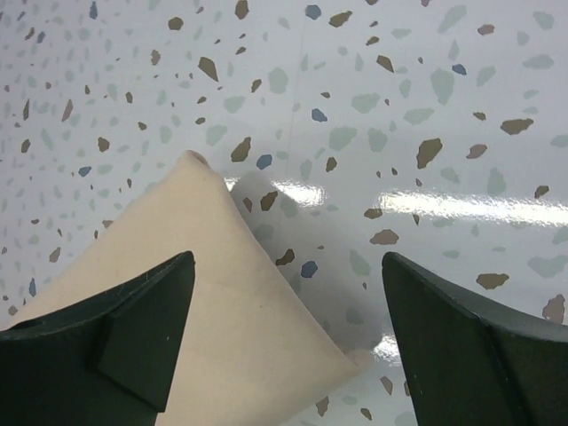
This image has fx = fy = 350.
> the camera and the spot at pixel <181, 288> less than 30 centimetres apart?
Yes.
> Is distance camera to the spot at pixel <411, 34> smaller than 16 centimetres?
No.
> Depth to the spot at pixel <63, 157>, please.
40 centimetres.
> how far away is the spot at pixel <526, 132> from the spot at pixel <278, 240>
20 centimetres.
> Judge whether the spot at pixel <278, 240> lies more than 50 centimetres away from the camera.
No.
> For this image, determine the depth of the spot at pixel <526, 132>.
23 centimetres.
